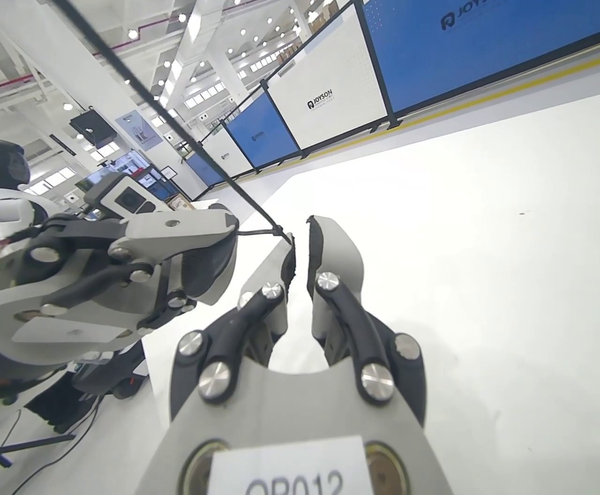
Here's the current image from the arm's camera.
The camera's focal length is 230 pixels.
Along the viewing direction, how far away is the surface at (417,235) in feet?
Answer:
Roughly 0.8ft.
Of the two, the surface at (491,461) and the surface at (210,104), which one is farther back?
Answer:
The surface at (210,104).
What is the Euclidean distance between the surface at (226,138) and the surface at (144,14) in feet?
Answer:
Roughly 10.1ft.
